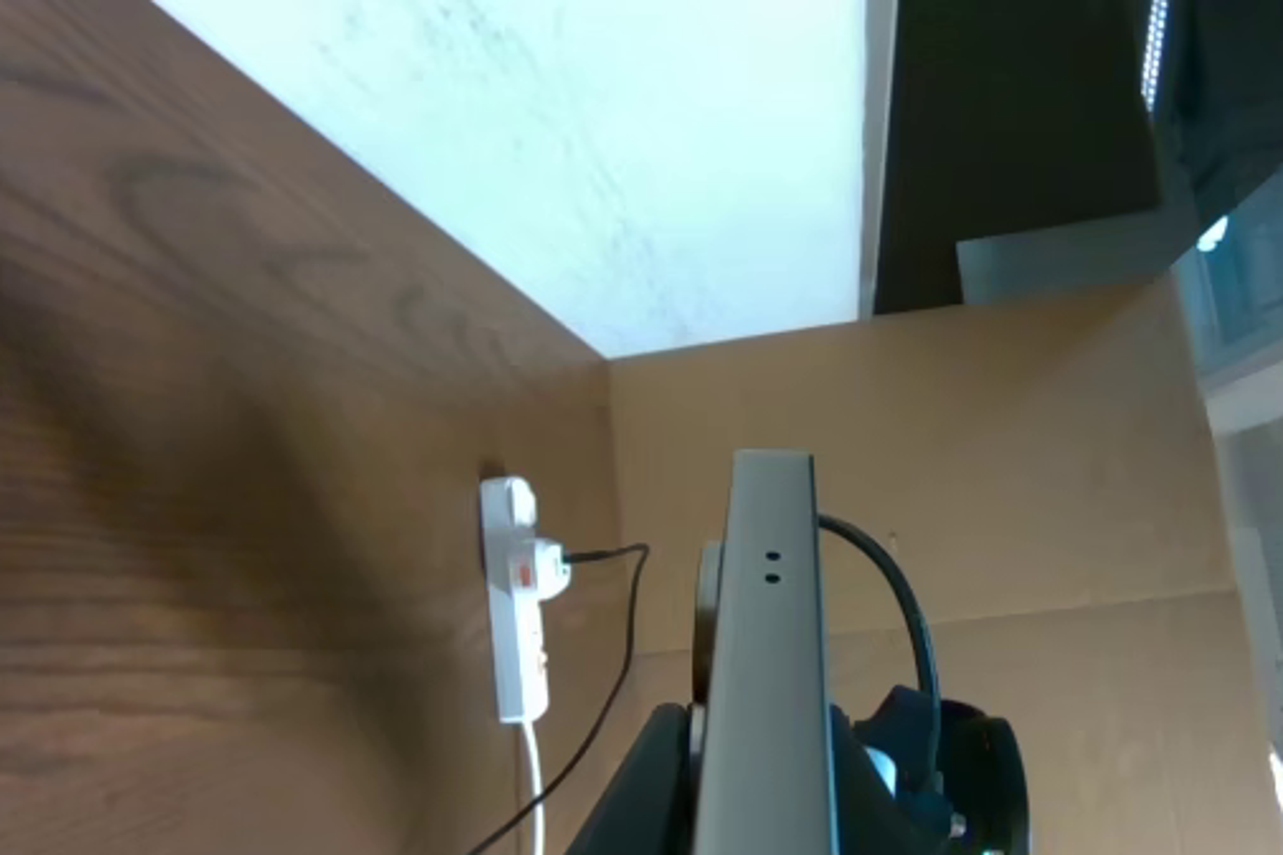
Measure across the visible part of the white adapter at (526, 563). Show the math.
Physical span ≈ 20.4 cm
Opposite edges: (518, 478), (541, 713)
Span in pixels = sqrt((541 - 518)^2 + (713 - 478)^2) = 236 px
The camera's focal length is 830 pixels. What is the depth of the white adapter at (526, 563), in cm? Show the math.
Depth = focal length * physical span / span in pixels = 830 * 20.4 / 236 = 71.7 cm
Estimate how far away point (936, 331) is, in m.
1.09
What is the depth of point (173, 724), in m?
0.36
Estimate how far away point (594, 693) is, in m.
0.93
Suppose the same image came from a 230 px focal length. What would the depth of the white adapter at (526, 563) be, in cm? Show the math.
Depth = focal length * physical span / span in pixels = 230 * 20.4 / 236 = 19.9 cm
